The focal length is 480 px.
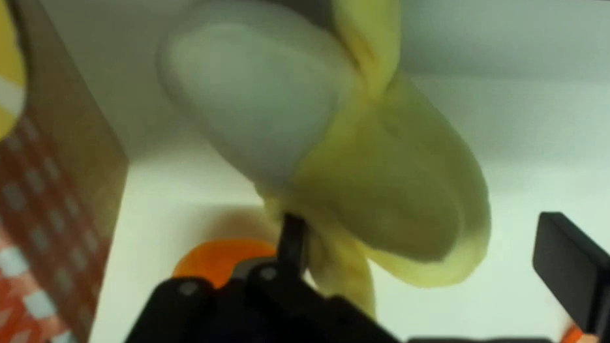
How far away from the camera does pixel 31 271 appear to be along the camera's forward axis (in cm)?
10.0

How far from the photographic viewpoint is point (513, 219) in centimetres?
19.5

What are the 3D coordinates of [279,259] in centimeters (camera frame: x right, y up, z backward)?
(-0.7, -2.3, -12.7)

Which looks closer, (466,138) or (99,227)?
(99,227)

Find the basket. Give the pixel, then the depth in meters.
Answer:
(70,224), 0.123 meters

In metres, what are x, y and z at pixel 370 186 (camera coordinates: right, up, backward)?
(0.018, -0.004, -0.127)

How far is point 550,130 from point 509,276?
0.07 m

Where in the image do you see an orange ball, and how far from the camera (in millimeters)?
(221, 261), 179 millimeters

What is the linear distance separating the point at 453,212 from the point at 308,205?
0.04 meters

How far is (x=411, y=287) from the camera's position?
0.21 m

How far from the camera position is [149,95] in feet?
0.60

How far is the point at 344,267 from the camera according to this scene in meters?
0.14

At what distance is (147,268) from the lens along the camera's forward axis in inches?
8.25

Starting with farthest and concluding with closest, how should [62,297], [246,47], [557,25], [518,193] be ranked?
1. [518,193]
2. [557,25]
3. [246,47]
4. [62,297]

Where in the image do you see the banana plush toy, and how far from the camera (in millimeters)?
(390, 199), 126 millimeters

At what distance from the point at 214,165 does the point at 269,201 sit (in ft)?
0.15

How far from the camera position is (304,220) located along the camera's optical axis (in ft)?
0.48

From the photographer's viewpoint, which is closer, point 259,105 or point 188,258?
point 259,105

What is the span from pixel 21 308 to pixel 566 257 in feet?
0.49

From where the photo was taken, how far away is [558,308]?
0.686 feet
